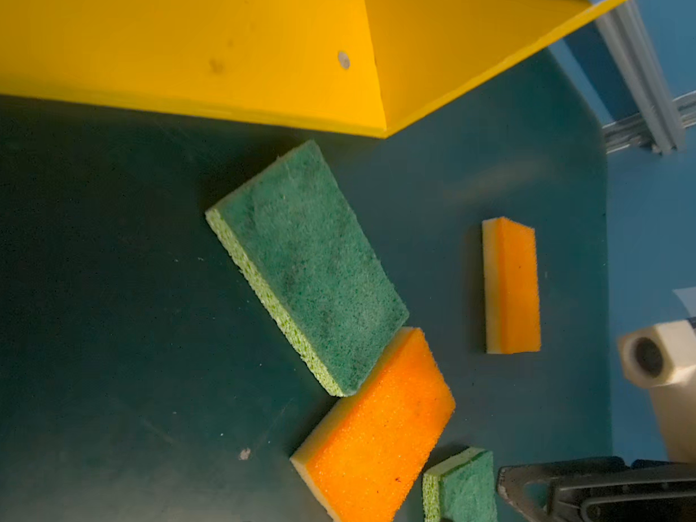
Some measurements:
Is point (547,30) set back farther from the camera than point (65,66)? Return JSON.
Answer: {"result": true}
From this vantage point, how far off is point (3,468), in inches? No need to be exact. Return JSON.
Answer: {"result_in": 5}
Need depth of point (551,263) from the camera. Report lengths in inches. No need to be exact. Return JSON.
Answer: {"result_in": 19}
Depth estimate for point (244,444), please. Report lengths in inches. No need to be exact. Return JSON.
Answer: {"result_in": 7}
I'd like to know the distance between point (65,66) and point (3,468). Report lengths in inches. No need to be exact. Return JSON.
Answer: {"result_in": 5}
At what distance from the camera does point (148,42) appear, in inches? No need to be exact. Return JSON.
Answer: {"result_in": 7}
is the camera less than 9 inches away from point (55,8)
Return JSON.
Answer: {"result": true}
